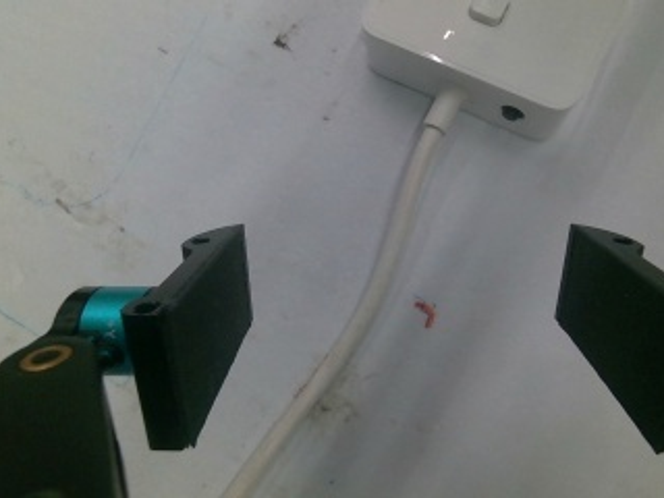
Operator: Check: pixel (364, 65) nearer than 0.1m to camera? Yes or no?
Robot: No
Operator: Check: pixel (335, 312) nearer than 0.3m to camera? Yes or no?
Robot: Yes
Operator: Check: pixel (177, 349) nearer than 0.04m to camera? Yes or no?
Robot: No
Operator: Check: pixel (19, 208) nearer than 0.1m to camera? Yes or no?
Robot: No
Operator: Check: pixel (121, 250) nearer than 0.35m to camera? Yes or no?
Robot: Yes
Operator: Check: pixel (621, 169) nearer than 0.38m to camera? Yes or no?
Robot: Yes
